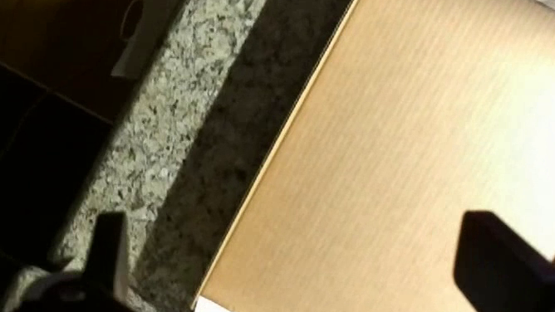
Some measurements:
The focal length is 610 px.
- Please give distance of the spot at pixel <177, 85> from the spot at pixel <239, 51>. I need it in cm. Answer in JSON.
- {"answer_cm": 6.6}
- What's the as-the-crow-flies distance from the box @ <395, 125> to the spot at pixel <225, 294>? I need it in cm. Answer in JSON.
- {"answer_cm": 23.1}
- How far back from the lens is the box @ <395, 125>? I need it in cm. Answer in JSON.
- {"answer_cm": 58.9}
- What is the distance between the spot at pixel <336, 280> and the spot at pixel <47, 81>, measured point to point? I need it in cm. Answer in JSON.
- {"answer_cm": 103.4}
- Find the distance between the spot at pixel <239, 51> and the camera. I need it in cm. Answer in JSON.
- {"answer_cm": 56.8}
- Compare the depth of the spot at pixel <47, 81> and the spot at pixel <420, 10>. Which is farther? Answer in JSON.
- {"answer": "spot at pixel <47, 81>"}
